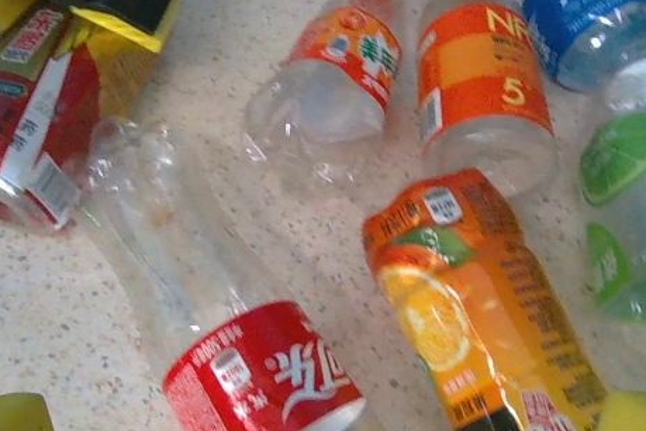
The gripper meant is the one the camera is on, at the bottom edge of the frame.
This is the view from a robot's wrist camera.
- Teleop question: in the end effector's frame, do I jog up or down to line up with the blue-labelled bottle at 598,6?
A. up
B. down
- A.
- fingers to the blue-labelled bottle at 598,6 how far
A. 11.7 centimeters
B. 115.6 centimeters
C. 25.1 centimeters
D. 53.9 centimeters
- C.
